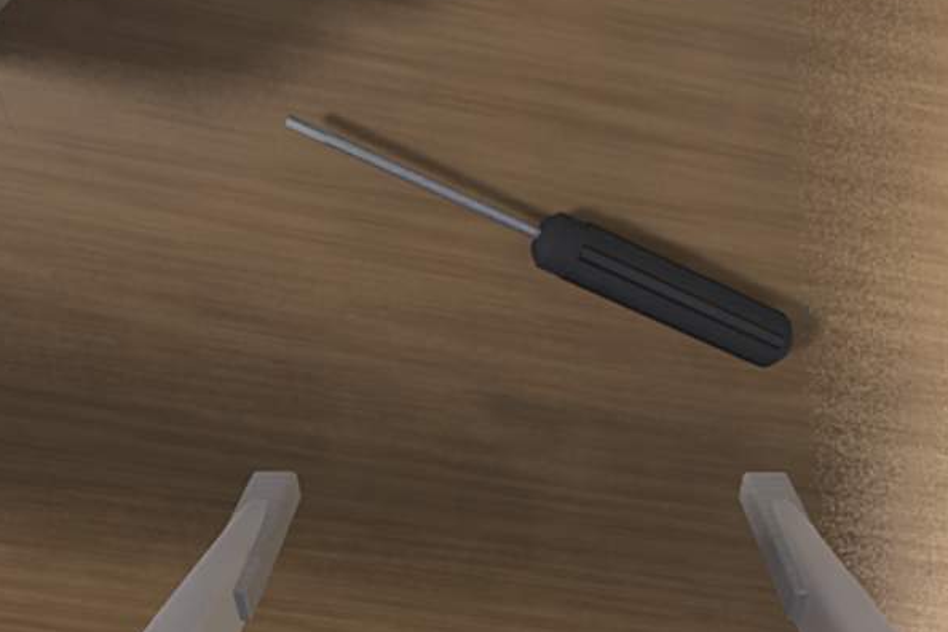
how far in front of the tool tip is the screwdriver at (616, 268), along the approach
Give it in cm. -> approx. 3.6 centimeters
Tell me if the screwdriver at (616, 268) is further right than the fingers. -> yes
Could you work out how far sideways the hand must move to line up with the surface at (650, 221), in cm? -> 3.5 centimeters to the right
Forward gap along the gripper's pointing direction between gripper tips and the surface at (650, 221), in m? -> approx. 0.053 meters
